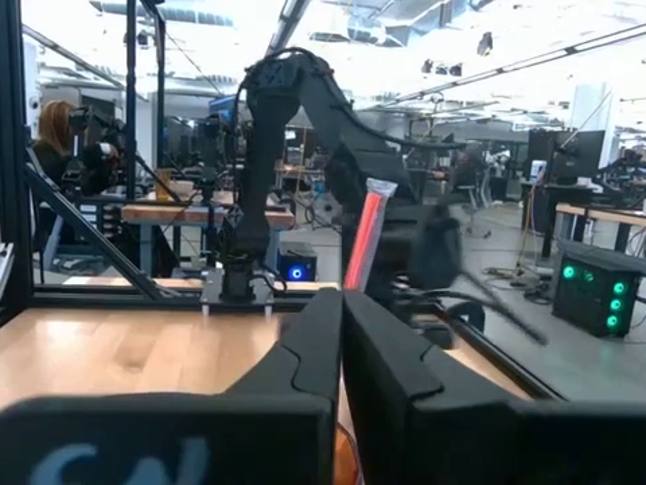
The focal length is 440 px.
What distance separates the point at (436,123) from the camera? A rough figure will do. 5.3 metres
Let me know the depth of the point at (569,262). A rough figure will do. 3.4 metres
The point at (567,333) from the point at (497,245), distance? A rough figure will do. 1.9 metres
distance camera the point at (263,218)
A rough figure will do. 0.7 metres
